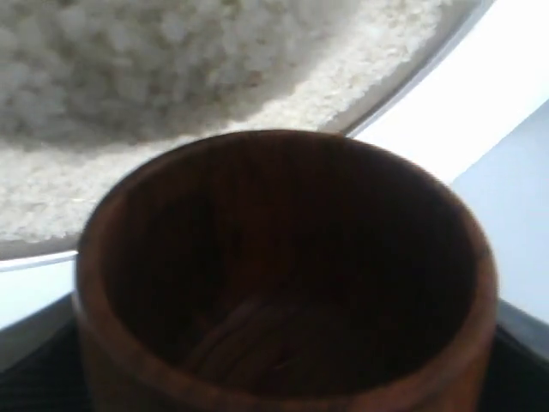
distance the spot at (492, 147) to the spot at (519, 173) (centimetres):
4.1
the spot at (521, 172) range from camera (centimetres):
47.7
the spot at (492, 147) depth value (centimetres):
49.4
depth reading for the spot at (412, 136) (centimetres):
31.4
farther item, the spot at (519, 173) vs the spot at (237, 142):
spot at (519, 173)
